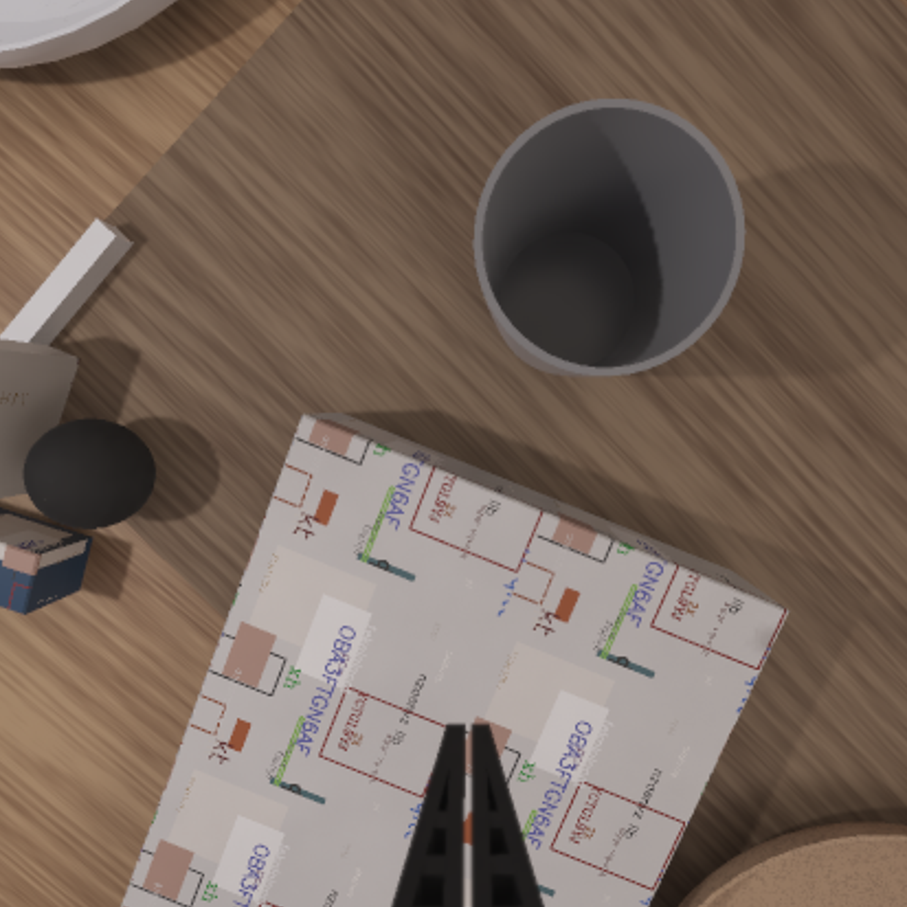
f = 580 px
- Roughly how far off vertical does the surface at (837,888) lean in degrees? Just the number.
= 90
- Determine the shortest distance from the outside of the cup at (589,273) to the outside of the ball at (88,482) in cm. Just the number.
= 14.5
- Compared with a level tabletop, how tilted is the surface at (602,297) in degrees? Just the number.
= 0
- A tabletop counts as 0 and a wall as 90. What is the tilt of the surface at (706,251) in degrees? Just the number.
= 87
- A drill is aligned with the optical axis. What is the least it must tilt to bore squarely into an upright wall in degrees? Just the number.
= 84
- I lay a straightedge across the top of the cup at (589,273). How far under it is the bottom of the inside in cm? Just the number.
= 8.6
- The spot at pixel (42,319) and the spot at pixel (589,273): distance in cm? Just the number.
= 21.9
